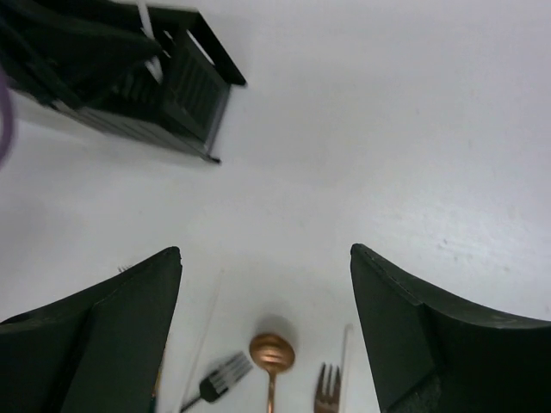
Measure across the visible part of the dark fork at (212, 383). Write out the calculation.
Actual span ≈ 2.5 cm
Edges: (206, 376), (222, 395)
Span in the image = sqrt((222 - 206)^2 + (395 - 376)^2) = 25 px
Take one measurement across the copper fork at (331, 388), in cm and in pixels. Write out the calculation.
Actual span ≈ 2.2 cm
Edges: (317, 387), (339, 389)
Span in the image = sqrt((339 - 317)^2 + (389 - 387)^2) = 22 px
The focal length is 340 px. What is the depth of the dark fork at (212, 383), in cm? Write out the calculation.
Depth = focal length * actual span / span in the image = 340 * 2.5 / 25 = 34.0 cm
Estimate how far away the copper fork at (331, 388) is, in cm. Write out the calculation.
Depth = focal length * actual span / span in the image = 340 * 2.2 / 22 = 34.0 cm
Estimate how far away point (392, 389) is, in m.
0.096
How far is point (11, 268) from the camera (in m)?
0.469
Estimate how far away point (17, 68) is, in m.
0.233
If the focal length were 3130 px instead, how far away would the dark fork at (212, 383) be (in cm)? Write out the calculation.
Depth = focal length * actual span / span in the image = 3130 * 2.5 / 25 = 313.0 cm
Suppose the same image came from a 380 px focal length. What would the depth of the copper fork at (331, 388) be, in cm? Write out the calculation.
Depth = focal length * actual span / span in the image = 380 * 2.2 / 22 = 38.0 cm
